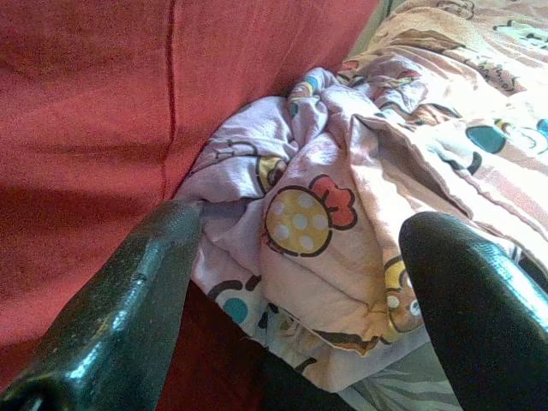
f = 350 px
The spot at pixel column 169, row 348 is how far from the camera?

7.8cm.

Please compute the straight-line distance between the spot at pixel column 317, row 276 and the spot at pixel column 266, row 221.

Straight line: 7.0cm.

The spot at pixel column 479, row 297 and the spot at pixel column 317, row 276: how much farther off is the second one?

The spot at pixel column 317, row 276 is 24.1cm farther back.

